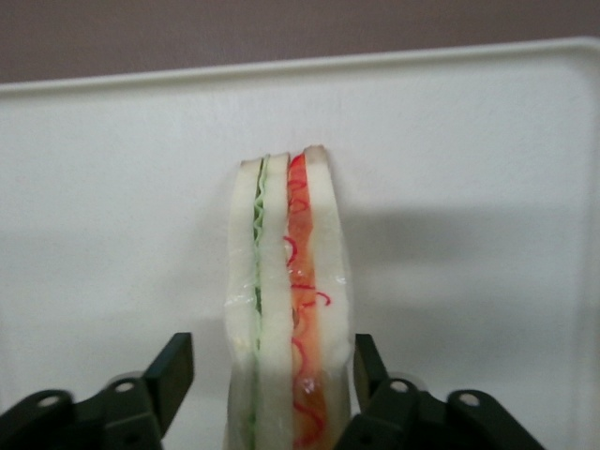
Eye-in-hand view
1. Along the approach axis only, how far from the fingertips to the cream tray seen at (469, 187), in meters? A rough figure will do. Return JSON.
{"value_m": 0.04}
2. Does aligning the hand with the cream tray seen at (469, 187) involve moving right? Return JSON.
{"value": true}
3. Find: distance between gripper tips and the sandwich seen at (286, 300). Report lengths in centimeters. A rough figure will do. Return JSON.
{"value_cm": 3}
